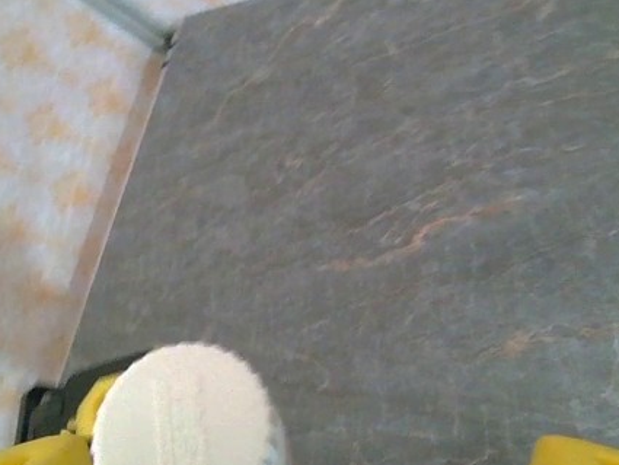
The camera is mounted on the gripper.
Is the cap near x=188, y=442 nearer the camera than the point at x=137, y=153 is? -> Yes.
dist the cap near x=188, y=442 to the point at x=497, y=343 in centimetres? Round it. Tell me briefly. -> Roughly 30 cm in a straight line.
Farther one, the point at x=497, y=343 or the point at x=252, y=349? Tell me briefly. -> The point at x=252, y=349, by depth.
How far is it from the point at x=321, y=145 over to the point at x=69, y=356 in centimetres? Round it. Tell me briefly. -> About 42 cm, straight-line.
How far away from the viewer does the point at x=321, y=145 sit in centimetres? Round it. Tell me briefly. -> The depth is 55 cm.
Is the point at x=69, y=356 farther from the camera than the point at x=341, y=76, or is it the other way around? Tell me briefly. -> I think the point at x=69, y=356.
Estimate how far from the lens the point at x=353, y=120 is. In centimetres, please. Round it. Tell me briefly. -> 53 cm or so.
What is the distance between the point at x=137, y=153 and the point at x=341, y=76, measured point to point in centimetres? Round it. Tell me briefly. -> 33 cm
